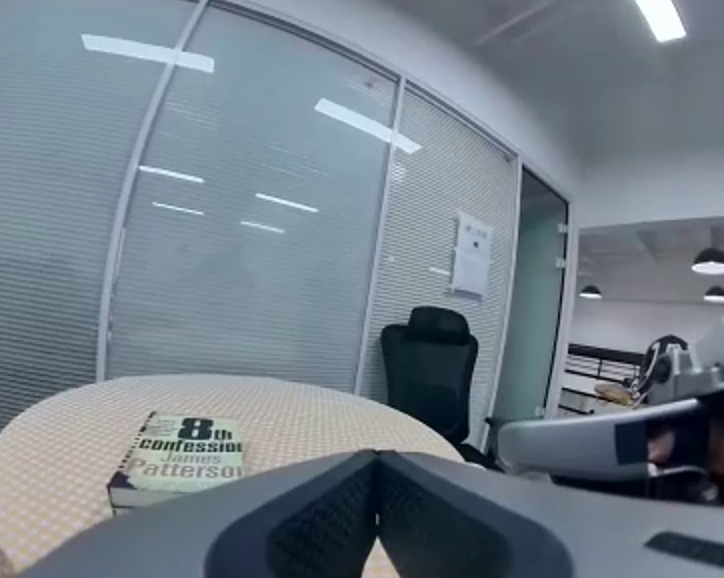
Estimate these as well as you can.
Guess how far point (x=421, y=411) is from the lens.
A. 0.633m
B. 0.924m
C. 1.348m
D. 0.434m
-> C
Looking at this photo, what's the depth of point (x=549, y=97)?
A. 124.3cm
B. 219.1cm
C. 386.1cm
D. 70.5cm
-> B
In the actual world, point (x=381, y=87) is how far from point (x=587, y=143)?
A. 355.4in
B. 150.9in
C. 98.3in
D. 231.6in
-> C
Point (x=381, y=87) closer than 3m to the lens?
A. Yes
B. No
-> A
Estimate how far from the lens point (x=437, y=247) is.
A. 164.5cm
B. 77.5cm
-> A
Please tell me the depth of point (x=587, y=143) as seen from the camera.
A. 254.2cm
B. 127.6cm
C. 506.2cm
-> A
